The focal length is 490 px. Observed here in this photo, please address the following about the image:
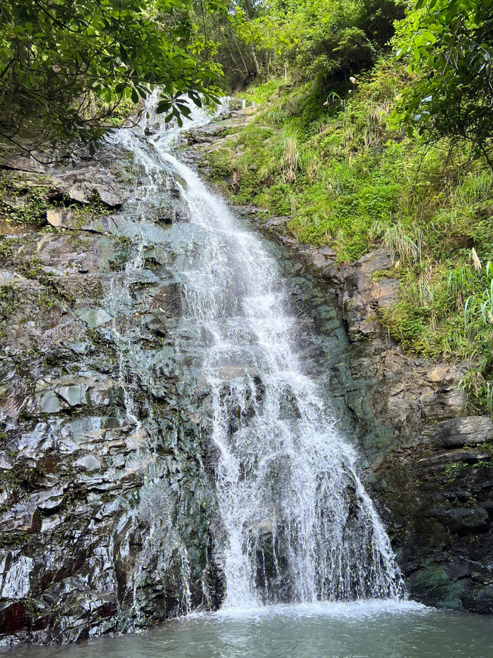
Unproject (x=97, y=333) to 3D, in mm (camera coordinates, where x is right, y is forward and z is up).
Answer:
(-2586, 8627, -75)

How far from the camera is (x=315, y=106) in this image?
16.1 meters

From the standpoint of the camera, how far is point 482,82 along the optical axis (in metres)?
4.23

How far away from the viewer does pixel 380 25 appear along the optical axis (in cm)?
1457

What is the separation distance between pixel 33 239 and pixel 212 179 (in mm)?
6610

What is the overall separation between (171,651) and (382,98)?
13644 millimetres

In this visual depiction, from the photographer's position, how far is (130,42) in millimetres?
3380

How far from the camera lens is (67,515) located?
6.04 meters

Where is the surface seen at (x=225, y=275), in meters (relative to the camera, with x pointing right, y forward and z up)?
(-0.47, 11.25, 1.22)

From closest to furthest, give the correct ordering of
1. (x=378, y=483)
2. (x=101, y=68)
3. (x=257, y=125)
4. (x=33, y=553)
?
(x=101, y=68), (x=33, y=553), (x=378, y=483), (x=257, y=125)

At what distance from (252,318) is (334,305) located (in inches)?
68.2

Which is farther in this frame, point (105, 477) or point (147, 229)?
point (147, 229)

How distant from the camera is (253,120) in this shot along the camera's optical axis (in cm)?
1825

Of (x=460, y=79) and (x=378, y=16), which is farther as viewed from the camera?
(x=378, y=16)

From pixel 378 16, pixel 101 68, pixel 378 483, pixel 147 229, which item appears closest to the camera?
pixel 101 68

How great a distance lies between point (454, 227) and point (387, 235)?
1284mm

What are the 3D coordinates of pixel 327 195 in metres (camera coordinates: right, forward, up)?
(2.10, 12.68, 3.43)

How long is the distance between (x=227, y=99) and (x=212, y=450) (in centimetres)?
1767

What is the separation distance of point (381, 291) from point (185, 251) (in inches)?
185

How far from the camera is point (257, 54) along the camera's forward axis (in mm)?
23926

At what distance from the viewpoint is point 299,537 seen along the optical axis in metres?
6.68

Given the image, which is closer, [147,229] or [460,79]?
[460,79]

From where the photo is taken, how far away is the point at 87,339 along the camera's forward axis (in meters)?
8.42
